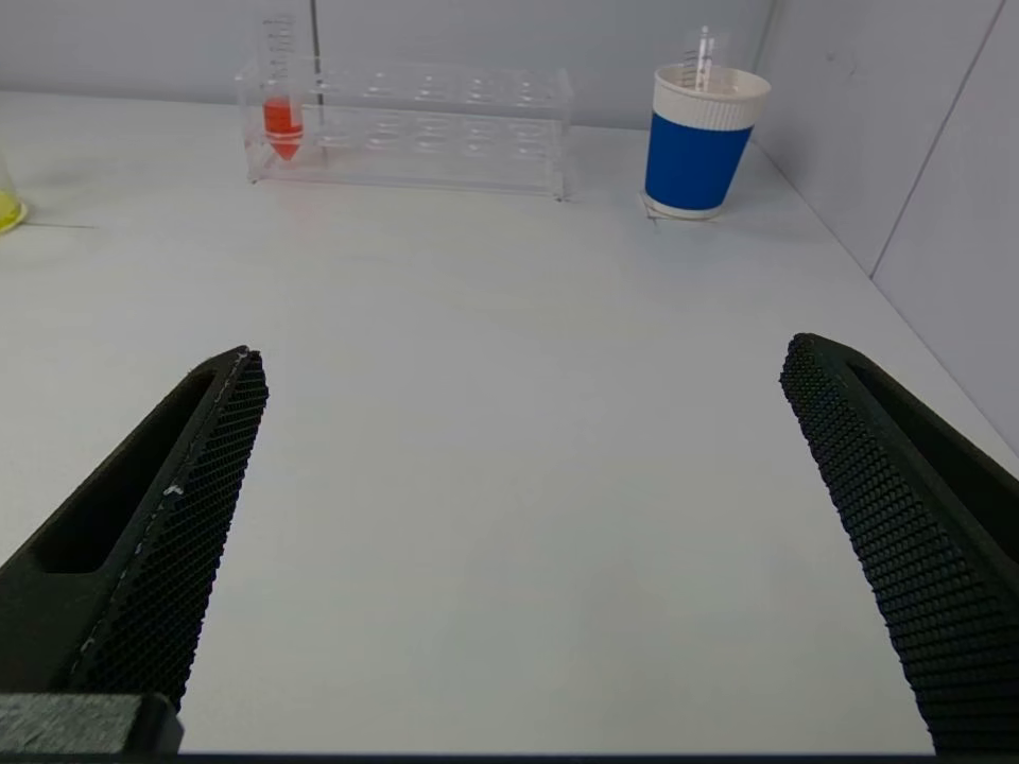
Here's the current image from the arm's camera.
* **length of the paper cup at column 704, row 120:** 8.8 cm.
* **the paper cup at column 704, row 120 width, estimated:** 6.3 cm.
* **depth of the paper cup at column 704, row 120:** 45.0 cm.
